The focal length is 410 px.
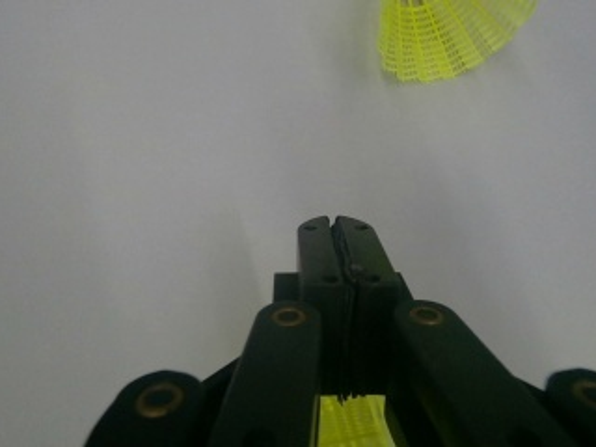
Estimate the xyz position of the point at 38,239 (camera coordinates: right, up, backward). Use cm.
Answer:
(-9.4, -0.6, -14.5)

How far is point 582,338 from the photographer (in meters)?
0.160

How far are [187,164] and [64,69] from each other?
6.4 cm

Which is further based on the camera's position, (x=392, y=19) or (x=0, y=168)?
(x=392, y=19)

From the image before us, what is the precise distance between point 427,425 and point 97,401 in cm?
11.8

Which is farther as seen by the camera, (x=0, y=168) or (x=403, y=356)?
(x=0, y=168)

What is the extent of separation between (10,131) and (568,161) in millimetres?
231

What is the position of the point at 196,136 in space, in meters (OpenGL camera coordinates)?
(-0.040, 0.034, -0.161)

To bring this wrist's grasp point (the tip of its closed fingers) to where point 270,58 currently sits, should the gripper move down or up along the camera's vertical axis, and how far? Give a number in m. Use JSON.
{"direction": "up", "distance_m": 0.077}

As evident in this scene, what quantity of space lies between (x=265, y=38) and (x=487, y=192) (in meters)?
0.116

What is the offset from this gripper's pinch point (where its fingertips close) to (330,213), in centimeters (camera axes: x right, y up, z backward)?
(0.4, 1.1, -4.8)

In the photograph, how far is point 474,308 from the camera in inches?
6.20

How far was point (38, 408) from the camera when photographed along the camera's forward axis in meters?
0.133

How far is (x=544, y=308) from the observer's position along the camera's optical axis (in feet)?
0.527

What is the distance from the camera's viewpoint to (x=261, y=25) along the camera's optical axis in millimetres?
177

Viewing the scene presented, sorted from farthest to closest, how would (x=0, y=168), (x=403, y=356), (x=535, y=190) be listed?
(x=535, y=190) → (x=0, y=168) → (x=403, y=356)

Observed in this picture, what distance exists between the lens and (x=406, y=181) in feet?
0.548

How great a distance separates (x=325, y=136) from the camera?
167 mm

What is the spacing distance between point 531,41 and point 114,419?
22.4 centimetres

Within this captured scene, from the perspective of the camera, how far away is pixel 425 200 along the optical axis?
0.166 m

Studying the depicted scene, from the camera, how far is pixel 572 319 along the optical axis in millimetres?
161

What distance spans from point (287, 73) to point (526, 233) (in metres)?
0.120

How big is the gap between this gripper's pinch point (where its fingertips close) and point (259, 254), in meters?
0.047

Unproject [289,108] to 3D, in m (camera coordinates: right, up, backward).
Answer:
(-0.003, 0.048, -0.169)

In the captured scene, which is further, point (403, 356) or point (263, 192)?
point (263, 192)

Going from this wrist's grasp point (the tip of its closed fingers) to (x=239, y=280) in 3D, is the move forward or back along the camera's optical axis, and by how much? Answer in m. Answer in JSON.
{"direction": "forward", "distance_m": 0.038}

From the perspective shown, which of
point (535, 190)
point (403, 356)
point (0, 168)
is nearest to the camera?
point (403, 356)
